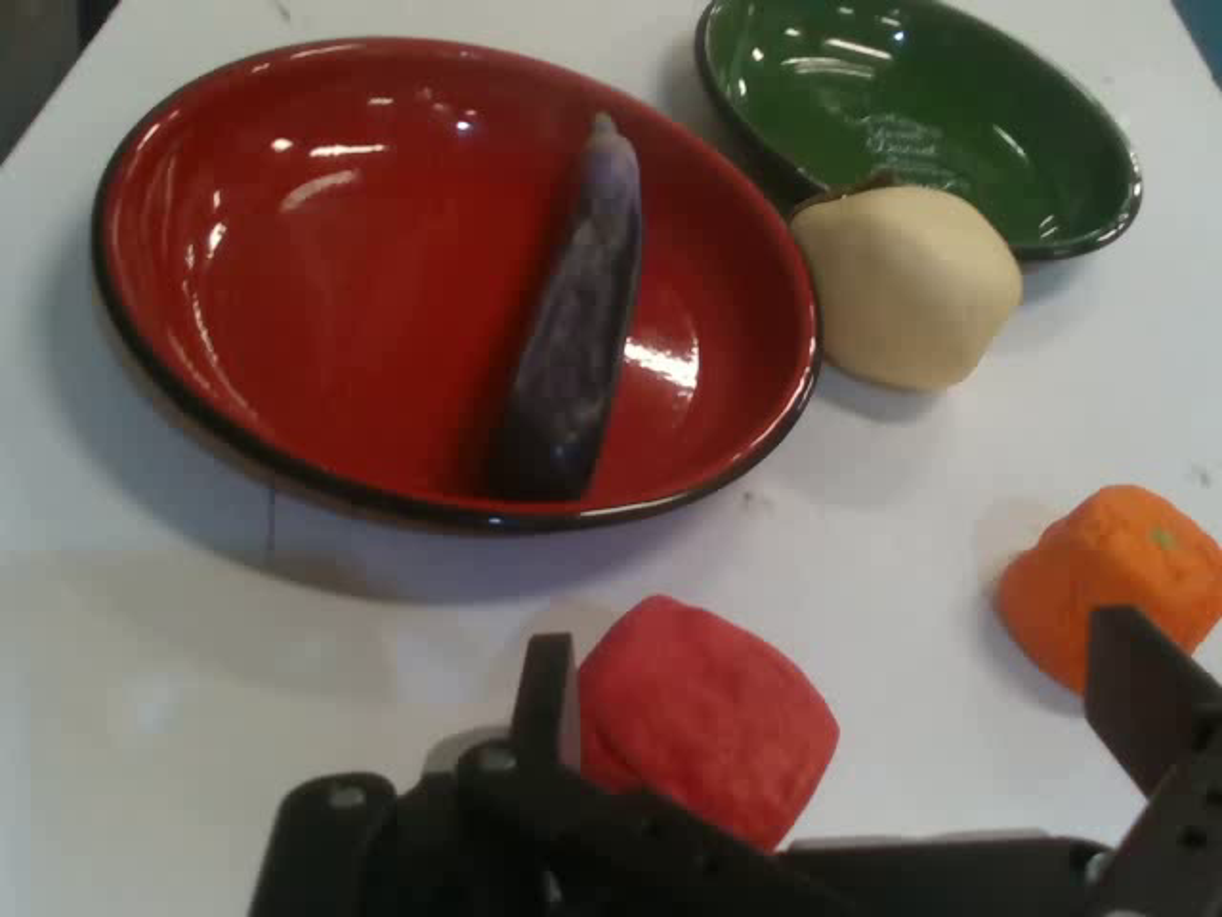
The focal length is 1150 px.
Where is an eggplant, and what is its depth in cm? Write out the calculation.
Position in the image: (575, 325)
Endpoints: (538, 302), (628, 329)
Span in pixels = √((628 - 538)² + (329 - 302)²) = 94 px
True span ≈ 3.1 cm
Depth = focal length · true span / span in pixels = 1150 · 3.1 / 94 = 37.9 cm
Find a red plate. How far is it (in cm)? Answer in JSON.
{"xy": [270, 251], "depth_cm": 41.1}
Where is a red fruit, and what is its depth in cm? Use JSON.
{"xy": [707, 717], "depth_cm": 26.4}
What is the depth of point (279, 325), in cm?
39.1
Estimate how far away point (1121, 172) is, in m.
0.555
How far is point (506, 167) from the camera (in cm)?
47.4
